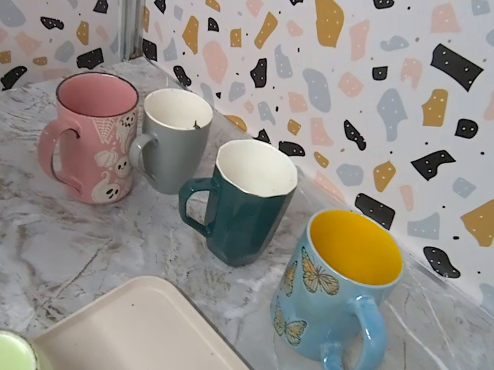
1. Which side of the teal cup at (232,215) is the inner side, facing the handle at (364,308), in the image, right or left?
right
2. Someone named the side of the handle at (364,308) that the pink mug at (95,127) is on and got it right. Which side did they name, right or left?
left
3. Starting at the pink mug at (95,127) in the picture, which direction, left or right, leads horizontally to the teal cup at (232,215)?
right
